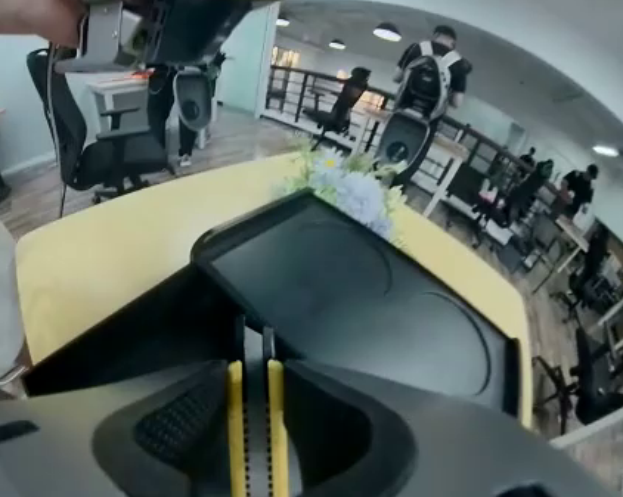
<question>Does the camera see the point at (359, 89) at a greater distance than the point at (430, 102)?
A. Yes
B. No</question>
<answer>A. Yes</answer>
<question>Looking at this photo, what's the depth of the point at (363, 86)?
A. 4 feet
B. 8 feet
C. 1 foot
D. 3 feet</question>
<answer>B. 8 feet</answer>
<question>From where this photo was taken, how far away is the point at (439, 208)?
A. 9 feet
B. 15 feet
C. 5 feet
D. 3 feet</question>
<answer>A. 9 feet</answer>
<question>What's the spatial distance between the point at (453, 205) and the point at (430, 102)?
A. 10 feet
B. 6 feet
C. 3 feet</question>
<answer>B. 6 feet</answer>
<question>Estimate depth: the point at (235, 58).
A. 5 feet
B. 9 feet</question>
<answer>B. 9 feet</answer>
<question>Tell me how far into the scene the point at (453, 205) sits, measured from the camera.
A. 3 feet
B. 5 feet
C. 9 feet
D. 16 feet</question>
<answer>C. 9 feet</answer>
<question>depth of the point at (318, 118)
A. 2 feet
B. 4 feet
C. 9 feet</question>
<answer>C. 9 feet</answer>
